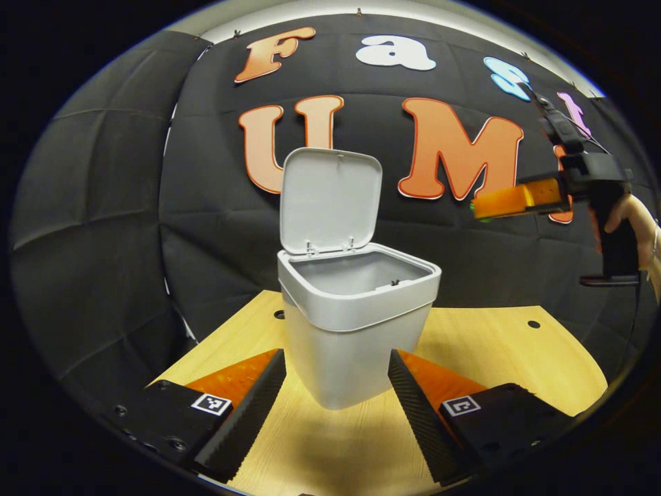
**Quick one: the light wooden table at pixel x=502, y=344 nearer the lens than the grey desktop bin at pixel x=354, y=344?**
no

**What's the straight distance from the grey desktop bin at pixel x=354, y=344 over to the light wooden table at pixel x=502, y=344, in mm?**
534 millimetres

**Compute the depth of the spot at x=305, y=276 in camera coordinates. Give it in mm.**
410 millimetres

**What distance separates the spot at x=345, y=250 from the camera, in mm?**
449 millimetres

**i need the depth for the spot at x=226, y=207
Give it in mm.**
643 millimetres

